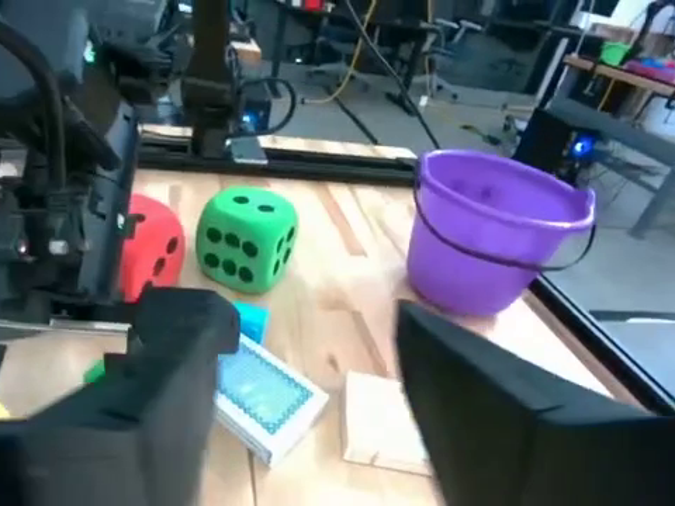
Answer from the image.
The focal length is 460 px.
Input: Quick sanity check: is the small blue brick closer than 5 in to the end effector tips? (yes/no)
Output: No
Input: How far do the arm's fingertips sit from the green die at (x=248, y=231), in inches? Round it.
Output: 12 in
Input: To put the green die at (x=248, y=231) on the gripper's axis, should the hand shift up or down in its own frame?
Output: Down
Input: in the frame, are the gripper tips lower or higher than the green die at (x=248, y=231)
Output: Lower
